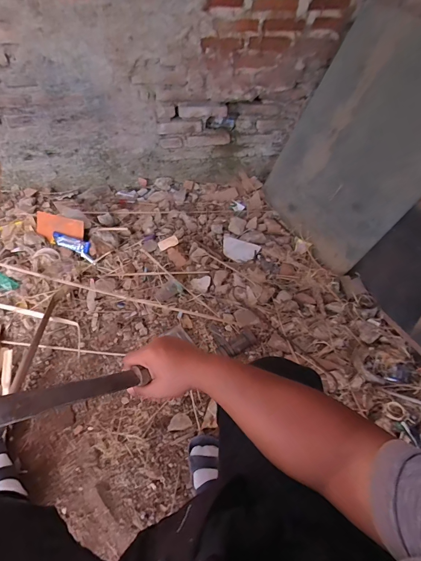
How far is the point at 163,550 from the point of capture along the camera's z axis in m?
0.337

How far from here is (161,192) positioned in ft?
5.016

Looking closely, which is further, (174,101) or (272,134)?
(272,134)

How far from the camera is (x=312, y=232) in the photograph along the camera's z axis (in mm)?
1359

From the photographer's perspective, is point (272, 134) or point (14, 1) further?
point (272, 134)

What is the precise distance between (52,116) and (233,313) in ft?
3.627

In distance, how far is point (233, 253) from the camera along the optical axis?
1.290 metres

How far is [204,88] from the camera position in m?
1.367

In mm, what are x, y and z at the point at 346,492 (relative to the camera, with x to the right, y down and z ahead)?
(146, 228, 338)

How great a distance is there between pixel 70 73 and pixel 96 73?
0.096 m

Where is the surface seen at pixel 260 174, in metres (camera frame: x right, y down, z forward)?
(0.272, -0.576, 1.700)

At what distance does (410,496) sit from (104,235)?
1146 mm

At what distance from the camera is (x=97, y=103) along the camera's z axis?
1.293m

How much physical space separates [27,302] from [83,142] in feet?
2.561

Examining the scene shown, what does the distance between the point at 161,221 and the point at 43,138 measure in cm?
61.1

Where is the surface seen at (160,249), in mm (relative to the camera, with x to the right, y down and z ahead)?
(-195, -121, 1228)

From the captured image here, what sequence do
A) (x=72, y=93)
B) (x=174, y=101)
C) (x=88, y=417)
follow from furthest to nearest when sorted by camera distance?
(x=174, y=101) > (x=72, y=93) > (x=88, y=417)

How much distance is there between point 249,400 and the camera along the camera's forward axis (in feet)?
1.342

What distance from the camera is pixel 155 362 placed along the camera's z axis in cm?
45.6

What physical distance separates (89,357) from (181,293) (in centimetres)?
37.5

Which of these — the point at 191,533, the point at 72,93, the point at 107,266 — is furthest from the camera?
the point at 72,93

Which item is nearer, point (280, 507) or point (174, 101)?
point (280, 507)

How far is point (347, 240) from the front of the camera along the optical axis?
1.240 metres
